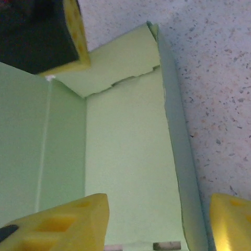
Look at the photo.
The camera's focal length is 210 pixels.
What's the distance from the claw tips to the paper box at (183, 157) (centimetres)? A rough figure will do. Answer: roughly 4 cm
